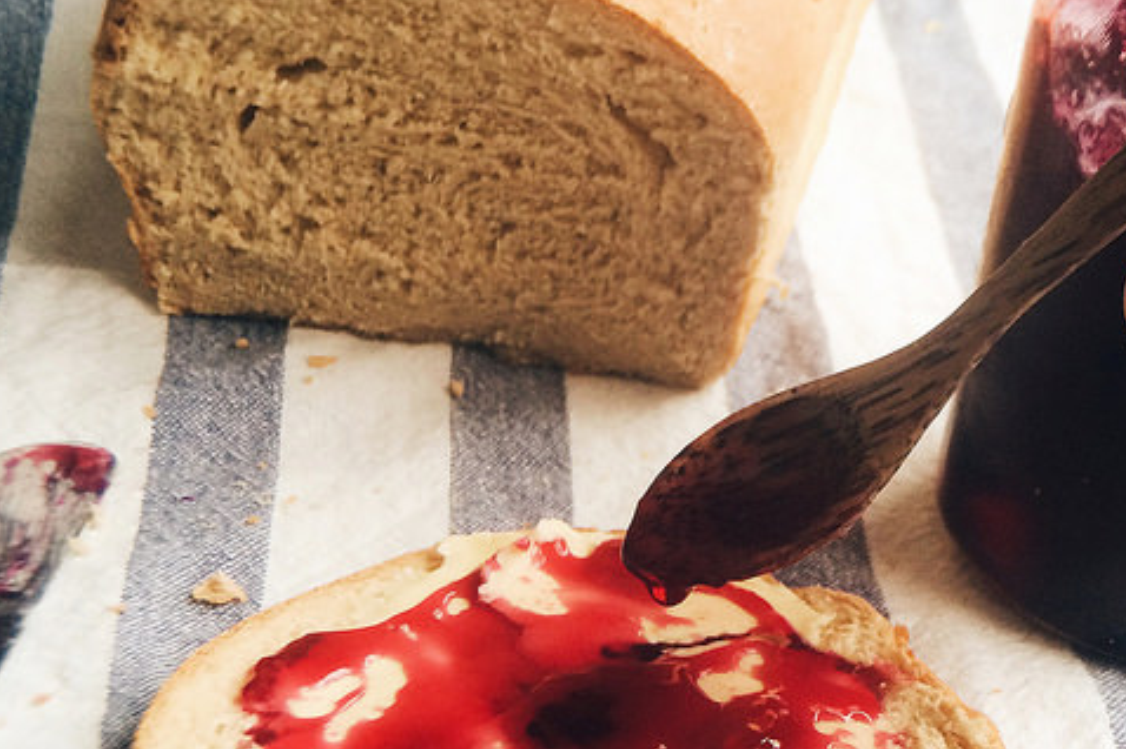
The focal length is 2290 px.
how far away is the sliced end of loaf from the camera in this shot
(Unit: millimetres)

roughly 394 mm

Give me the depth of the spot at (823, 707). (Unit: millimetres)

roughly 334 mm

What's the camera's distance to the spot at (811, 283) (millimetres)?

roughly 451 mm

